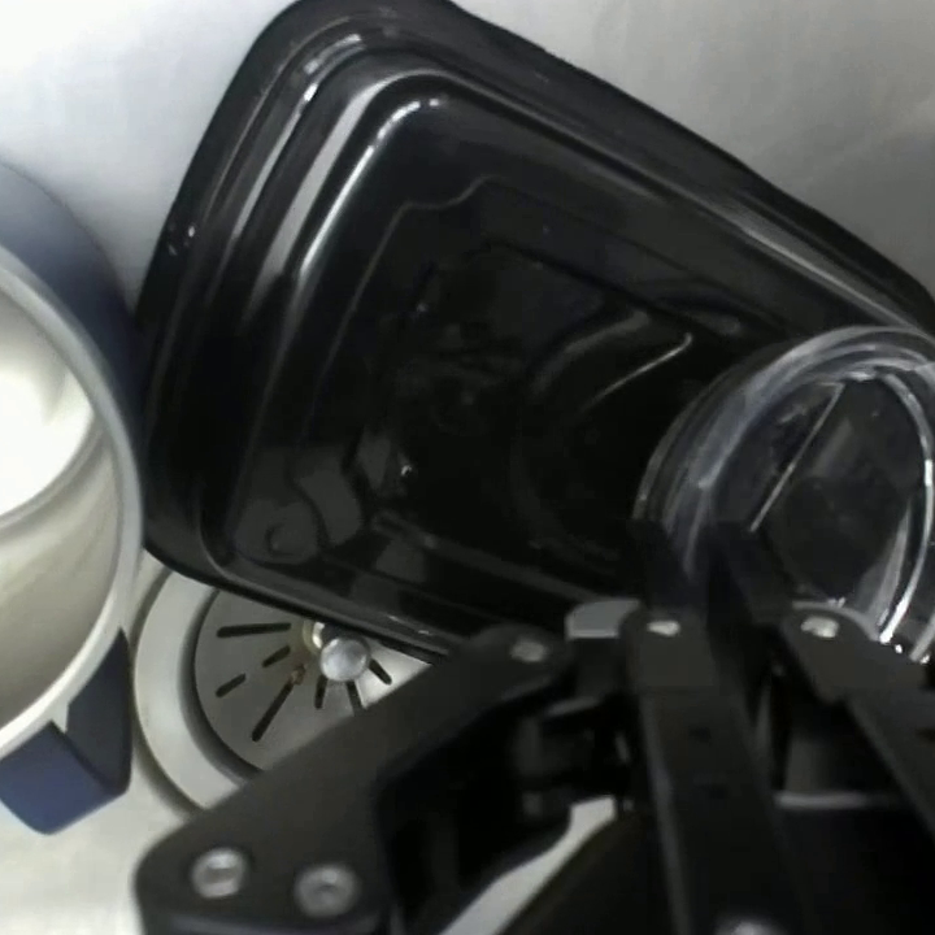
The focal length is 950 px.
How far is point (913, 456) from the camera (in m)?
0.204
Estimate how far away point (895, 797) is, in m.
0.092
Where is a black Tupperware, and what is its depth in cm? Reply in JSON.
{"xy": [473, 264], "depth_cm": 18.7}
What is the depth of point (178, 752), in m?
0.259
